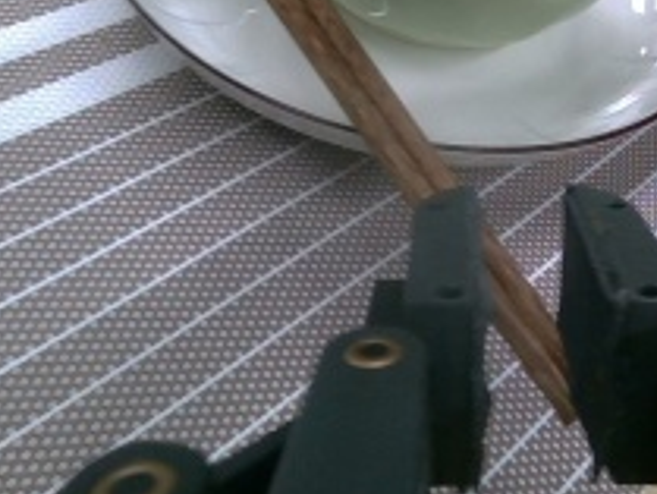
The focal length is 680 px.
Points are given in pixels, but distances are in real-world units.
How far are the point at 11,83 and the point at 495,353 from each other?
0.134 meters

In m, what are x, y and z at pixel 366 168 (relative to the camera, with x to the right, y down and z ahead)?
(0.010, -0.020, 0.177)

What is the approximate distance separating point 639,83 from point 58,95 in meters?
0.153

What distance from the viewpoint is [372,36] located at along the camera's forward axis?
188 millimetres

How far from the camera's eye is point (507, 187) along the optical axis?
17.8 cm

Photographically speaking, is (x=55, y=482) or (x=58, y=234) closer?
(x=55, y=482)

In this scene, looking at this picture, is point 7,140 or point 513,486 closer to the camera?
point 513,486

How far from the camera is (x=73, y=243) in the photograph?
16.0 centimetres

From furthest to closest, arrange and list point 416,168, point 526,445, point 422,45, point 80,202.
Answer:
1. point 422,45
2. point 80,202
3. point 526,445
4. point 416,168

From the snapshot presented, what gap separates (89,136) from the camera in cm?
17.4

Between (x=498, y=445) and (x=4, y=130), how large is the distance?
13.4 cm

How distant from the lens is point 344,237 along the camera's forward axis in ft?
0.546

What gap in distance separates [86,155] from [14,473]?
0.071m

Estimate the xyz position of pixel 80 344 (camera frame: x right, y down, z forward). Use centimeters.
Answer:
(-4.9, 1.9, 14.9)

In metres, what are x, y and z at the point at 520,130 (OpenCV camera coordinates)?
(0.050, -0.031, 0.173)

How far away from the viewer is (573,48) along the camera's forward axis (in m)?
0.197

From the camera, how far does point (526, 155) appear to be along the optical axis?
0.480 feet

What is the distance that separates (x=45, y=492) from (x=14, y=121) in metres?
0.086

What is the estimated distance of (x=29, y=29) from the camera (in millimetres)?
189

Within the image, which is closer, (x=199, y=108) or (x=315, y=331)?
(x=315, y=331)

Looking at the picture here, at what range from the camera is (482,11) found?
0.152 metres

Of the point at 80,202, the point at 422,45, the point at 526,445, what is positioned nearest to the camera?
the point at 526,445

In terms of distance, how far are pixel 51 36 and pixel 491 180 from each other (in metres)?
0.121
